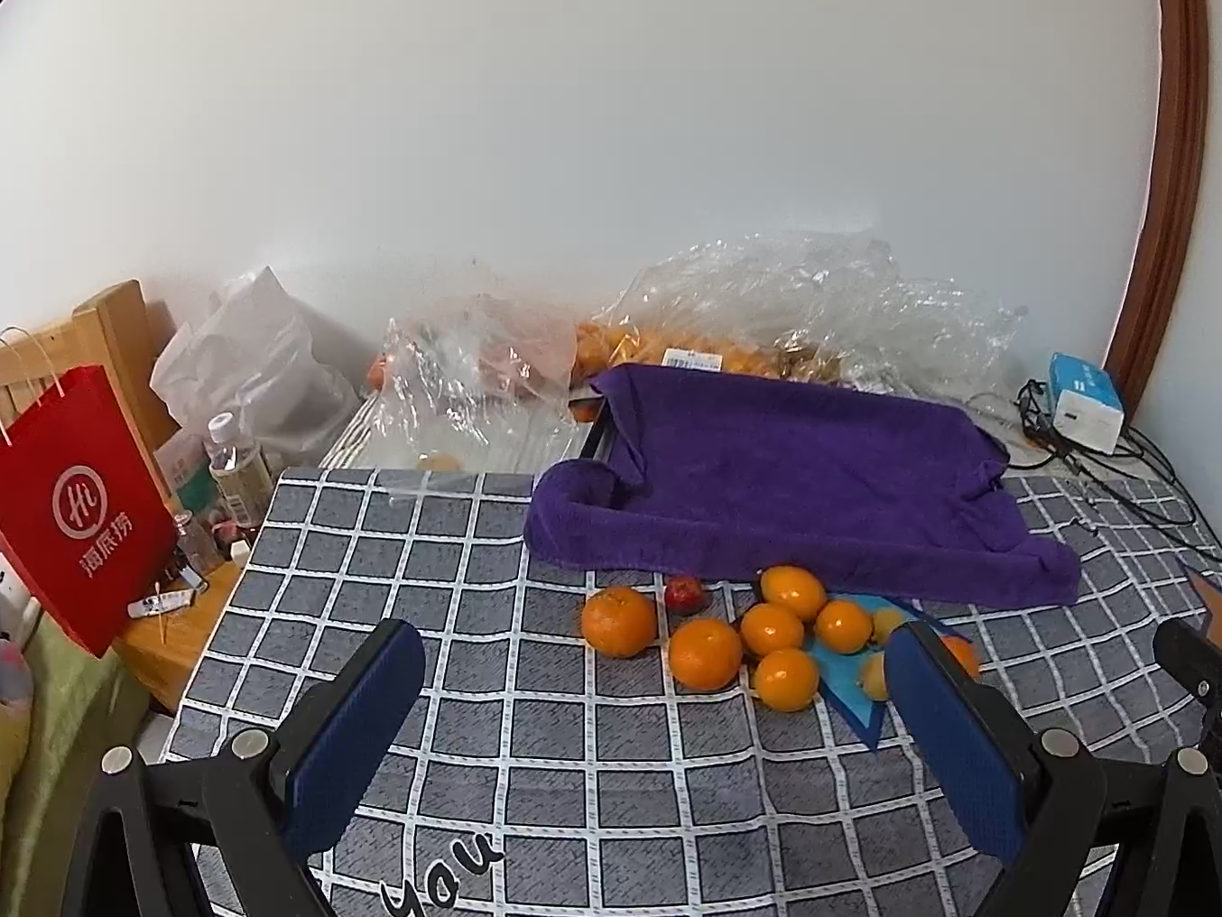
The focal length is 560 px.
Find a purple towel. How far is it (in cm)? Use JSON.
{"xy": [726, 477], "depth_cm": 42.0}
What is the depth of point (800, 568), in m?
0.32
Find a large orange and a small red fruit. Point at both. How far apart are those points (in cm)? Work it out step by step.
Large orange: pixel (707, 652), depth ≈ 27.3 cm
Small red fruit: pixel (687, 595), depth ≈ 31.3 cm
Offset across the image ≈ 2.3 cm
Depth offset = 31.3 - 27.3 = 4.0 cm
Distance = sqrt(offset across the image^2 + depth offset^2) = sqrt(2.3^2 + 4.0^2) = 4.6 cm
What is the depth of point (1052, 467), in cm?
46.3
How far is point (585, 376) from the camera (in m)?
0.55
